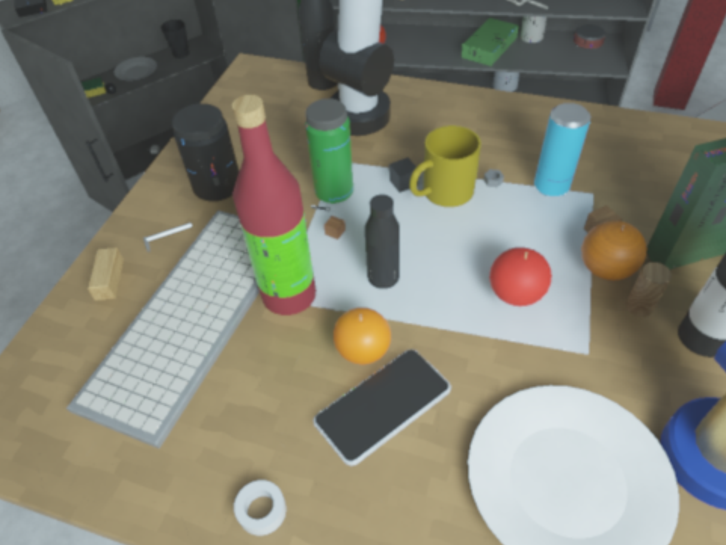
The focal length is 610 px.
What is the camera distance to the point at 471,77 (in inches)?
80.32

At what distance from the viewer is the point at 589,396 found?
0.70m

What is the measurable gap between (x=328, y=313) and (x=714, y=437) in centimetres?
46.0

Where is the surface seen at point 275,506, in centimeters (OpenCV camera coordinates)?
(-9.2, 24.5, 63.0)

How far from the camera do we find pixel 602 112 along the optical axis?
1066mm

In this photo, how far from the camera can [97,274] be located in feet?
2.75

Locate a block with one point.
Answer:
(106, 274)

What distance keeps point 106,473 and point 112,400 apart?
0.09 m

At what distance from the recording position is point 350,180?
3.039 feet

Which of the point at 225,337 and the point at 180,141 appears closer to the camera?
the point at 225,337

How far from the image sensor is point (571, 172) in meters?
0.90

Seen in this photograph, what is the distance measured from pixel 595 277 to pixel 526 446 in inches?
10.94

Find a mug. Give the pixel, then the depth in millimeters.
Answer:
(449, 174), 881 millimeters

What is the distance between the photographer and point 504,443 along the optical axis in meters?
0.68

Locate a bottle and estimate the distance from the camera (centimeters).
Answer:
(382, 243), 76.4 centimeters

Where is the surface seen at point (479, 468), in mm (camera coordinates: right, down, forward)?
(125, 211, 651)

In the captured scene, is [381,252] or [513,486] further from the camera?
[381,252]

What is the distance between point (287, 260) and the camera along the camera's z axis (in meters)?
0.73

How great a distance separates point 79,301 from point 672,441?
76.2 centimetres
